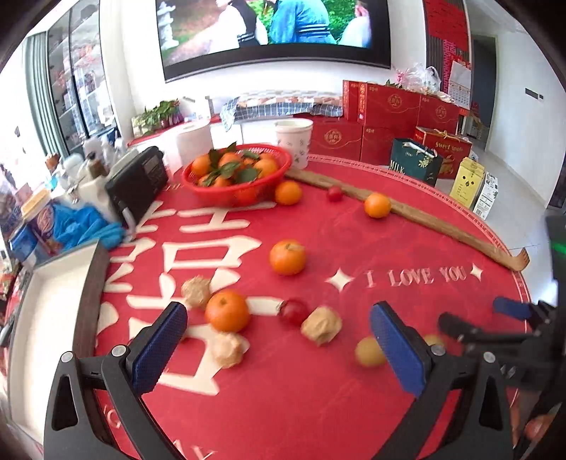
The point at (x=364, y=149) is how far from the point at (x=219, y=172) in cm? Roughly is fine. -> The distance separating the point at (x=219, y=172) and the point at (x=364, y=149) is roughly 124 cm.
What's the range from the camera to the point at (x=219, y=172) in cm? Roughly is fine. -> Relative to the camera, the point at (x=219, y=172) sits at a depth of 28 cm.
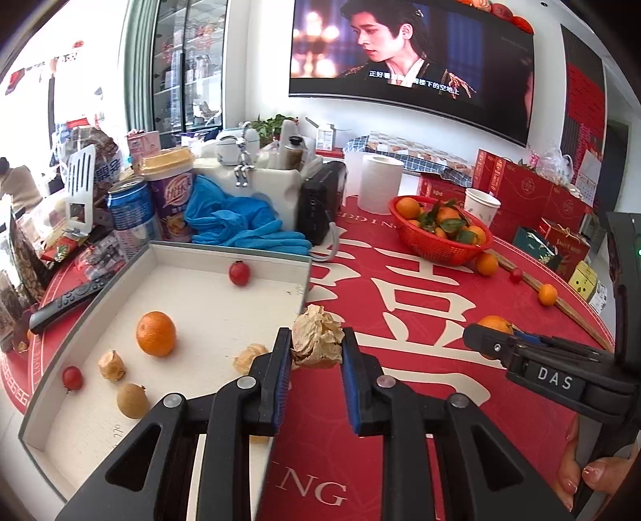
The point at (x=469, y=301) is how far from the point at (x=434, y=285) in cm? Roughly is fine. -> The distance separating the point at (x=434, y=285) and the point at (x=469, y=301) is roughly 5 cm.
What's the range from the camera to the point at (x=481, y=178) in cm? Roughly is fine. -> Relative to the camera, the point at (x=481, y=178) sits at a depth of 115 cm.
